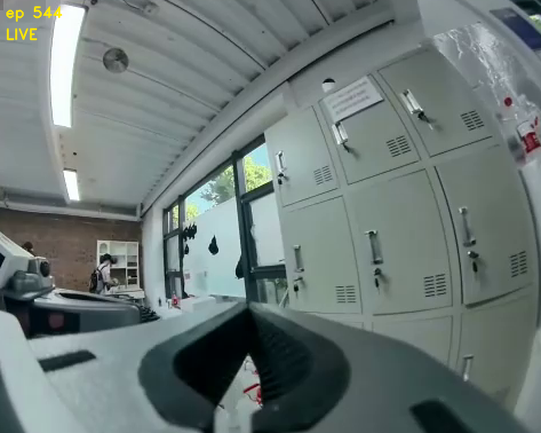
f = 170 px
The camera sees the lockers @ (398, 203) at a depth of 0.50m.
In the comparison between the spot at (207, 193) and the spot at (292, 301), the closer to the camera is the spot at (292, 301).
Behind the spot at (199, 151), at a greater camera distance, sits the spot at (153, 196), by 1.04m.
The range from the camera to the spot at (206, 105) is 1.66m.
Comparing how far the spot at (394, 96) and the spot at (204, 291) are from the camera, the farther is the spot at (204, 291).
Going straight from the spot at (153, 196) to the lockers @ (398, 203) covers 3.99m.
